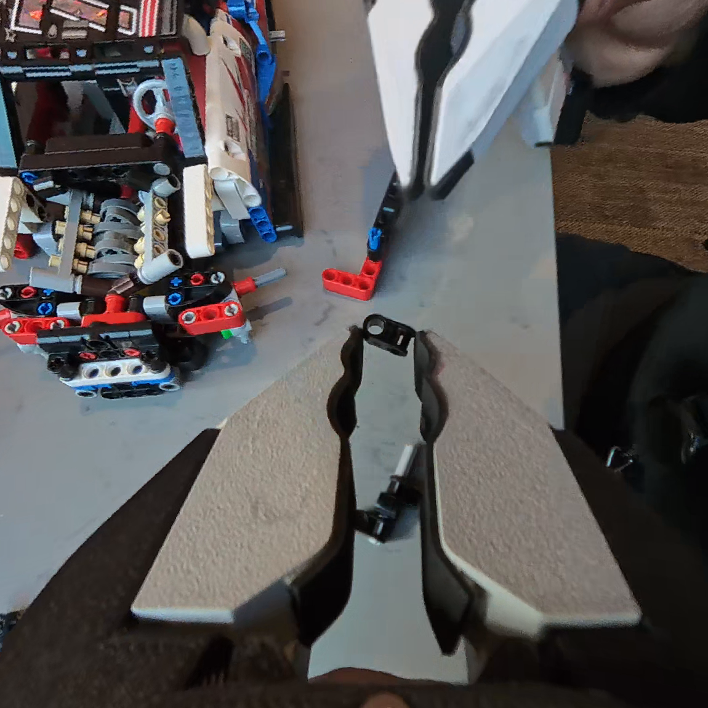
Input: distance camera the point at column 462, row 242
Use centimetres. Don't use digits.
Output: Twenty-four centimetres
Input: Of the point at column 497, row 30 and the point at column 73, row 148, which lies nearer to the camera?
Output: The point at column 497, row 30
Input: closest to cam between the point at column 367, row 257 and the point at column 314, row 536?
Output: The point at column 314, row 536
Input: How much distance separates the camera from the point at column 5, row 160? Use centimetres. Don't use digits.
Output: Twenty centimetres
Input: Tell me the distance from the viewpoint to the point at column 365, row 271. Use centimetres. Don't use digits.
Output: Twenty-three centimetres
